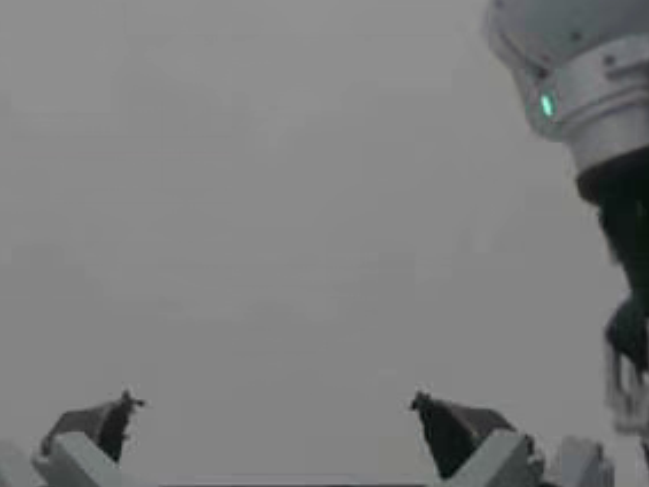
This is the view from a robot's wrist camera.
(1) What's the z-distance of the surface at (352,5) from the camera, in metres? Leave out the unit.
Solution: 0.833
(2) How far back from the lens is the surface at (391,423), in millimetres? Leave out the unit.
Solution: 751
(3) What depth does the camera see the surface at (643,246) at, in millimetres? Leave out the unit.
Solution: 372
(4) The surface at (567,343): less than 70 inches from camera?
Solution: Yes.
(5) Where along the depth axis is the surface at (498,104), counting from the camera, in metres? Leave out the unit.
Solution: 0.863
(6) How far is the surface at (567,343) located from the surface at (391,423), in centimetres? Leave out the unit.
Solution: 21.1
